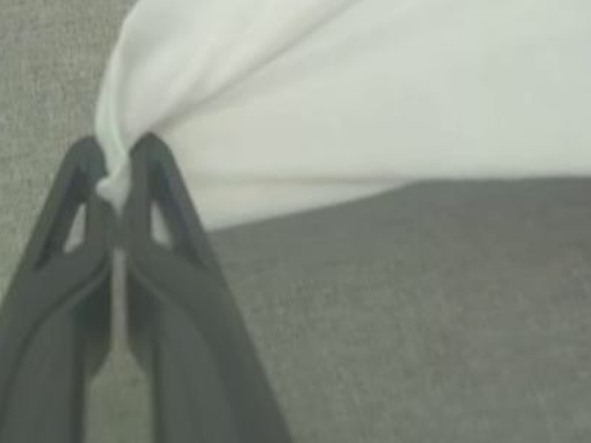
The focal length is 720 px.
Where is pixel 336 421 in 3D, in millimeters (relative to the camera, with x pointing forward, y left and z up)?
(174, -8, -44)

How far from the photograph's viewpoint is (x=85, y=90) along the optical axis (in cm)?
19.6

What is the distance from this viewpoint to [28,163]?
0.607 ft

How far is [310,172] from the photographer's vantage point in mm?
144

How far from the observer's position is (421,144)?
155 mm

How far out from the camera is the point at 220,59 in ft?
0.455

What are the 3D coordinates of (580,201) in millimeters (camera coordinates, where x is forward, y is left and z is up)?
(202, -71, 6)

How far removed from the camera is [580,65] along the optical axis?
0.548ft

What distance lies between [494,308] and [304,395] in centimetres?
5.1

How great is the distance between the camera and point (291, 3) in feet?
0.493

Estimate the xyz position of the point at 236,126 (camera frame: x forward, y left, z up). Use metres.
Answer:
(0.140, 0.011, 0.018)

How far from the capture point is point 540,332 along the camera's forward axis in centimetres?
18.9

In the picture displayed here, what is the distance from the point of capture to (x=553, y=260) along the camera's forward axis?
196mm

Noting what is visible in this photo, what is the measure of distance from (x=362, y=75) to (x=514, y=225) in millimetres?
66

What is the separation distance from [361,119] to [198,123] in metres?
0.036
